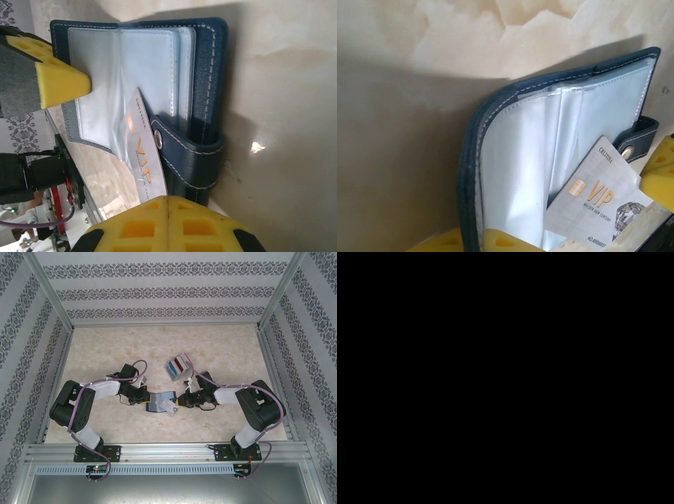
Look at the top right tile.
**Question:** Is the open card holder seen at <536, 149> on the gripper's right or left side?
**Answer:** right

**Question:** The open card holder seen at <536, 149> — depth?
**Answer:** 10.7cm

